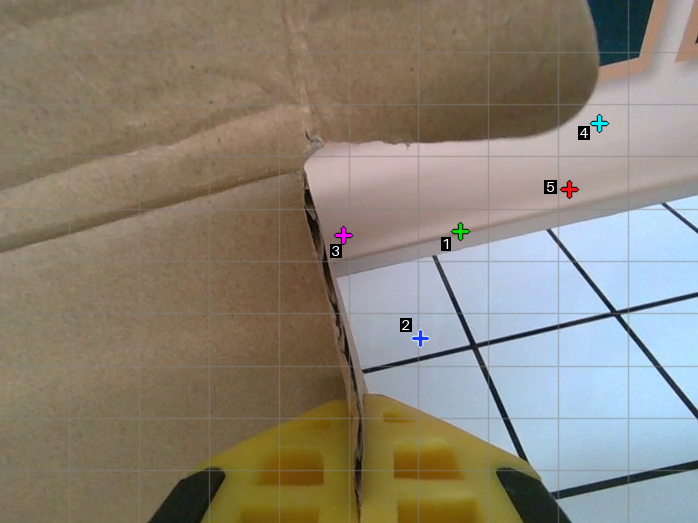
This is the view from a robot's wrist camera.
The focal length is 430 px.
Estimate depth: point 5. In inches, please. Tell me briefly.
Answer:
The depth is 15 inches.
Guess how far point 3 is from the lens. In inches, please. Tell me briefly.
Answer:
Roughly 15 inches from the viewpoint.
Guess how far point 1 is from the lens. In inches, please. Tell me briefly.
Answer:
The camera is 15 inches from point 1.
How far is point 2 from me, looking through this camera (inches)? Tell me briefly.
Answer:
12 inches or so.
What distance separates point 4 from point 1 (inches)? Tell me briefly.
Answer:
I get 6 inches.
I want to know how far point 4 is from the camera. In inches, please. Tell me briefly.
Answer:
It's 14 inches away.
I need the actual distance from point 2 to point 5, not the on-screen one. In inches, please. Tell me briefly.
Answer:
That's roughly 8 inches.
